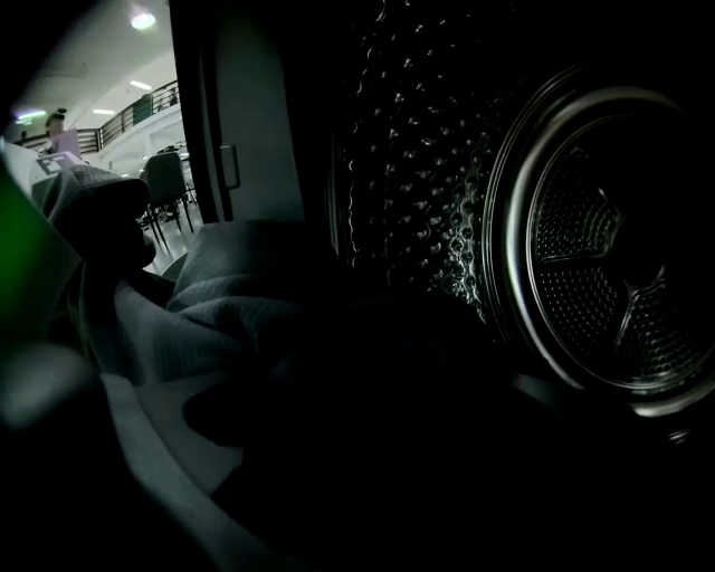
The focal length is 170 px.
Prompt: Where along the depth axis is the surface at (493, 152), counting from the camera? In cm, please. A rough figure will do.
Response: 22 centimetres.

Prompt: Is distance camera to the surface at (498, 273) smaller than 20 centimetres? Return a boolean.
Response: False

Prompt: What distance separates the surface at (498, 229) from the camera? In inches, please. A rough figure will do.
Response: 11 inches.

